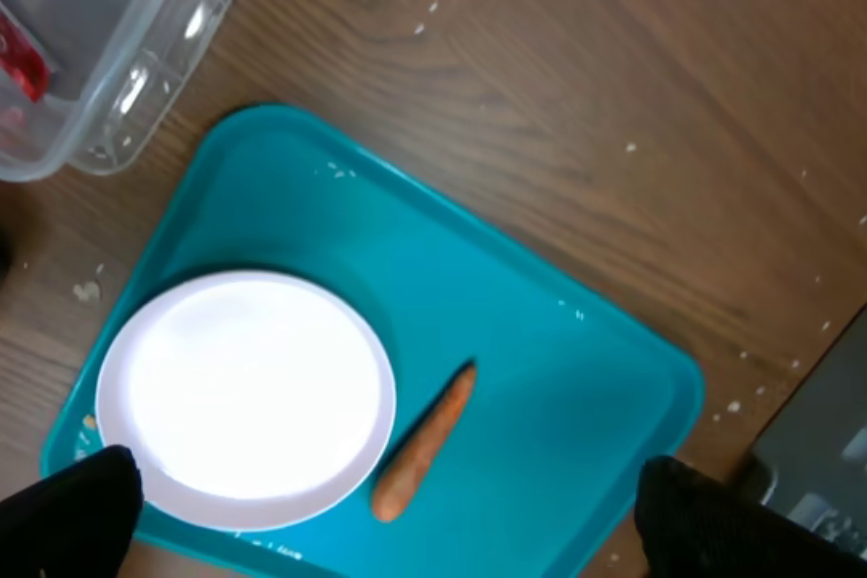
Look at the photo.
the red wrapper horizontal offset from tool tip:
left 18.0 cm
the plate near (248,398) left or right of hand:
left
forward reach from fingertips to the red wrapper:
19.4 cm
forward reach from fingertips to the plate:
20.8 cm
